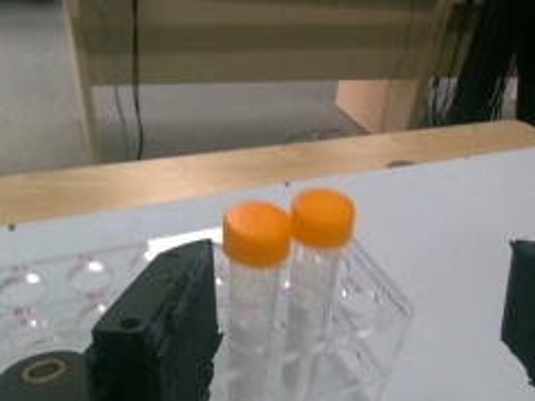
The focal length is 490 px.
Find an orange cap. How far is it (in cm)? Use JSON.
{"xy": [255, 219], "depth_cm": 14.6}
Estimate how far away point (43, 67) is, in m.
2.26
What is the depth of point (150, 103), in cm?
212.4
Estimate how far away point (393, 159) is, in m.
0.50
